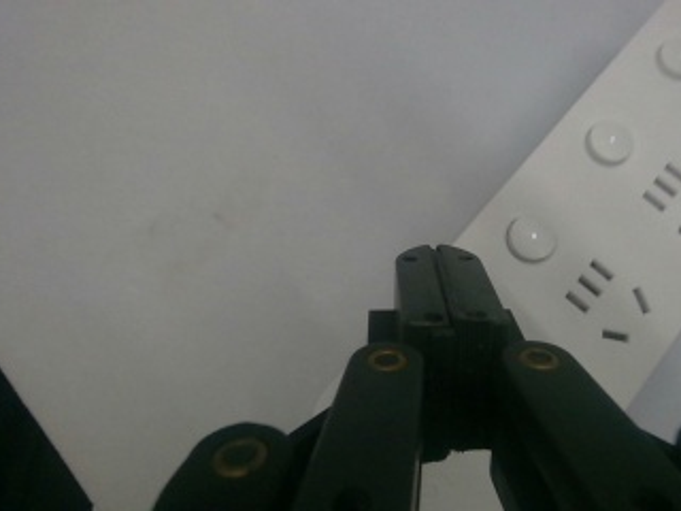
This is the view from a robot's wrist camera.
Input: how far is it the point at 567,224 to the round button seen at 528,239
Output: Straight line: 1.4 cm.
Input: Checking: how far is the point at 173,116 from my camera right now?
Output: That's 18.4 cm.
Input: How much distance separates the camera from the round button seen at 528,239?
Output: Somewhere near 13.2 cm.
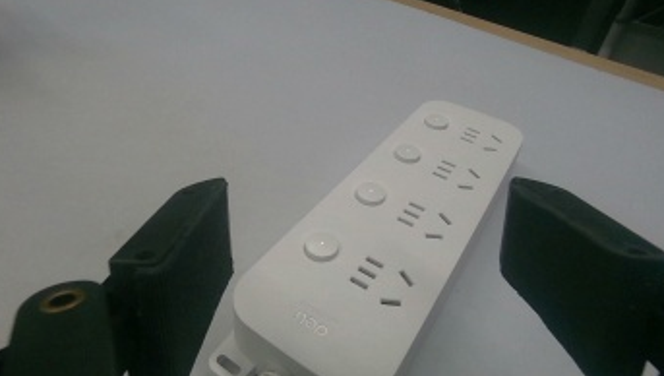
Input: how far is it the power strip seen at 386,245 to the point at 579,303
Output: Straight line: 10.3 cm.
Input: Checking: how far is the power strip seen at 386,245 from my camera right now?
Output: That's 18.1 cm.
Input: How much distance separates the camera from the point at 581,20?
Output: Somewhere near 160.5 cm.
